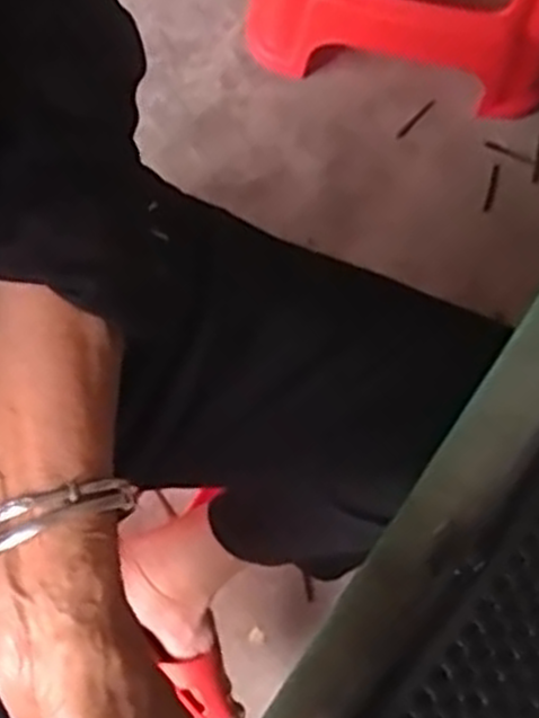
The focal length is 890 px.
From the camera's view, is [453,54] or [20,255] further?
[453,54]

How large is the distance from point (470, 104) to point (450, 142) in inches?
2.22

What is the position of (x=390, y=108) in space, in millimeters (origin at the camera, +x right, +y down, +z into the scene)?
(158, -328, 1232)

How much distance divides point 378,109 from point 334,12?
15.4 cm

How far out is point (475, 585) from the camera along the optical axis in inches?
15.20

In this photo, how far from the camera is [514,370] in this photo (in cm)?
49.7

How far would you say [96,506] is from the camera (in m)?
0.309

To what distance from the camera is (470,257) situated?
1187 mm

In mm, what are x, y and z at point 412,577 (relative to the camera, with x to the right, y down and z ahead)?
(72, 111, 452)

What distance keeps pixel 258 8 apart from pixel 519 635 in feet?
3.354

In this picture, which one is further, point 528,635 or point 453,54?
point 453,54

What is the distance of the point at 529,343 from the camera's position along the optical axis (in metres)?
0.497

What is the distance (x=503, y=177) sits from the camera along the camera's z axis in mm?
1226

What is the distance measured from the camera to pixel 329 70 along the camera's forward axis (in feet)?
4.037

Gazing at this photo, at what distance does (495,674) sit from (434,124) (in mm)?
972

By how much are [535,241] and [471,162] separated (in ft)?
0.440

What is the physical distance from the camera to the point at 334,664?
0.436 meters

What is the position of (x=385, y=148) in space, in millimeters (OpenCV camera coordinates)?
(150, -275, 1222)

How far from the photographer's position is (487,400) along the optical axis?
497mm

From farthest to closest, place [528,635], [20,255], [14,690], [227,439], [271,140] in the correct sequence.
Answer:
1. [271,140]
2. [227,439]
3. [528,635]
4. [20,255]
5. [14,690]

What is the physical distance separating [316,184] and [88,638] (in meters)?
0.944

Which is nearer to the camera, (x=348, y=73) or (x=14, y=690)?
(x=14, y=690)

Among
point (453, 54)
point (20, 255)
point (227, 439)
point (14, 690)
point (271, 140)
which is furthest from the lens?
point (271, 140)
